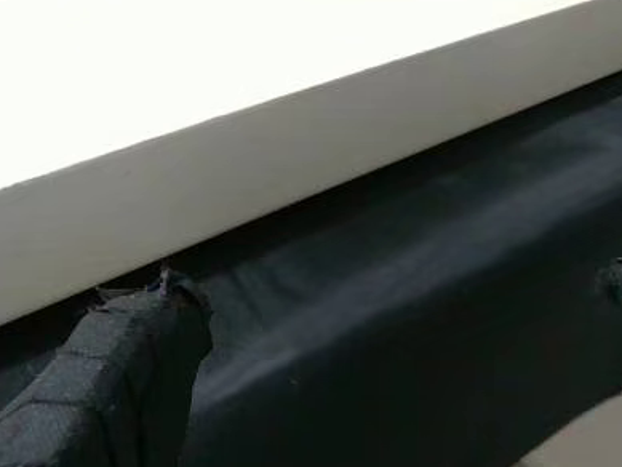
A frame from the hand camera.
Answer this for the image: the point at (205,151) closer to the camera than the point at (183,421)? (yes/no) No.
Which sits in front relative to the camera, the point at (562,106) or the point at (325,381)? point at (325,381)
The point at (318,176) or the point at (547,117): which one is farther away from the camera? point at (547,117)
Find the distance between the point at (618,69) and the camera. In centimetres, please. Digits only. 23.8
